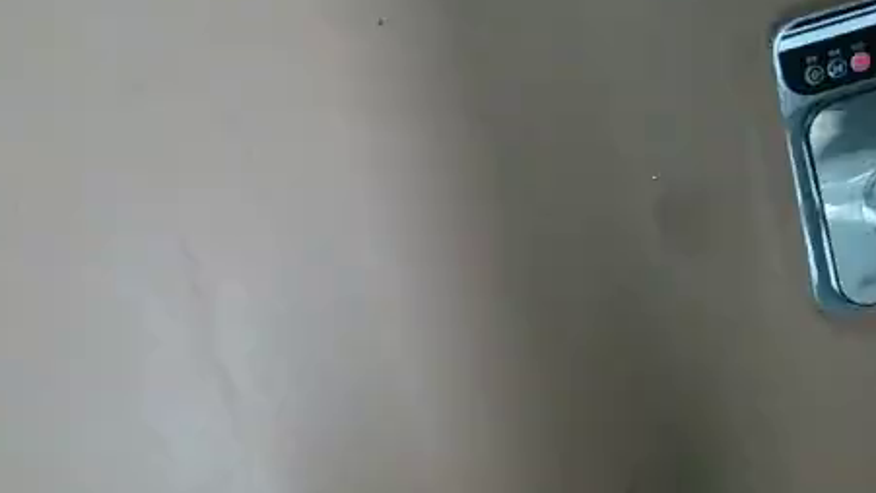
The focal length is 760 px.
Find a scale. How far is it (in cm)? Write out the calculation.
Pixel: (867, 65)
Edge pixels: (864, 0), (864, 307)
Span in the image = 307 - 0 = 307 px
Physical span ≈ 20.2 cm
Depth = focal length * physical span / span in the image = 760 * 20.2 / 307 = 50.0 cm
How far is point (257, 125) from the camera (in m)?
0.541
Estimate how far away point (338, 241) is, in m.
0.554
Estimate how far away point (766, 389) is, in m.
0.553
